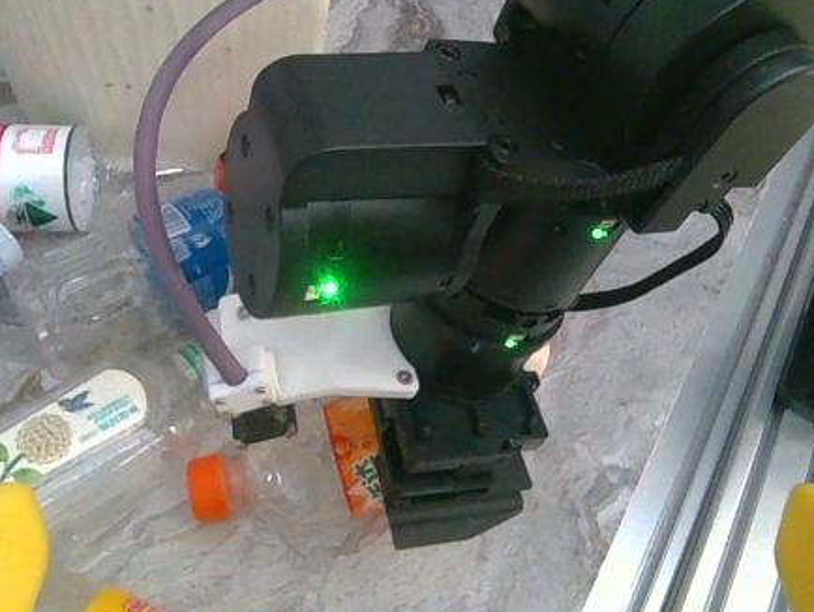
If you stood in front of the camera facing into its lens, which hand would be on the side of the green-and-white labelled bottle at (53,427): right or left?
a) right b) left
a)
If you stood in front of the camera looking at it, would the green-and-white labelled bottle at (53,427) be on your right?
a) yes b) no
a)
